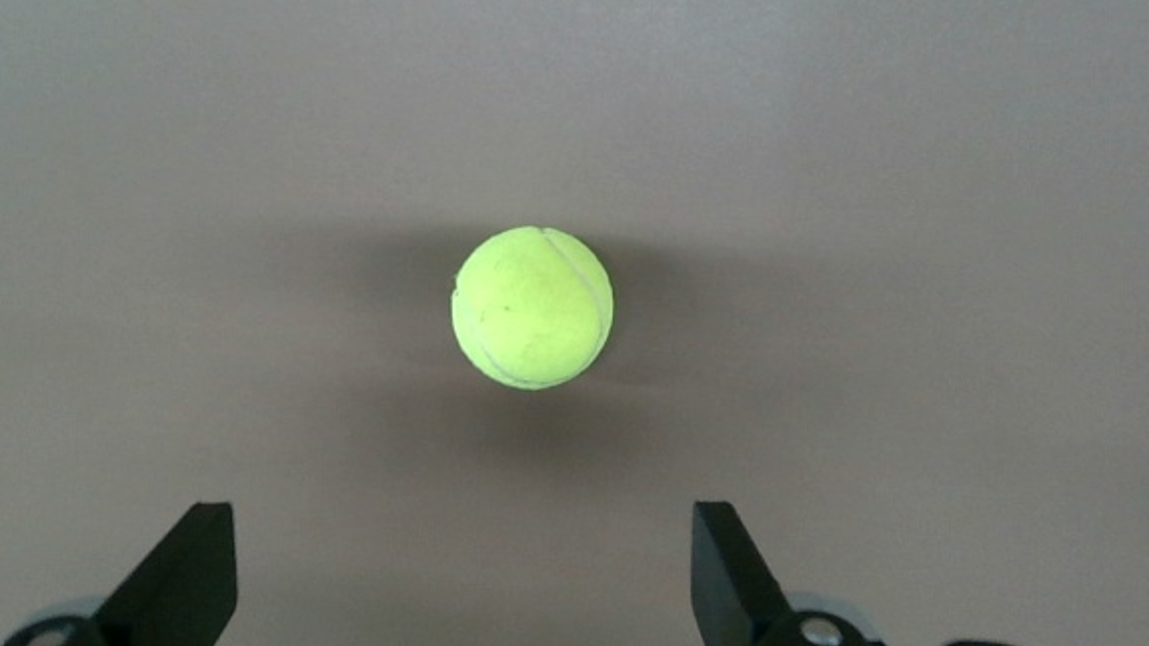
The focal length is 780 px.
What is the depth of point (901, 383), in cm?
34.5
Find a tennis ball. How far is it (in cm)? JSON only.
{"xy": [533, 305], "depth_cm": 29.7}
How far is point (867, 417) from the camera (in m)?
0.35
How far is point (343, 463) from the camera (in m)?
0.37
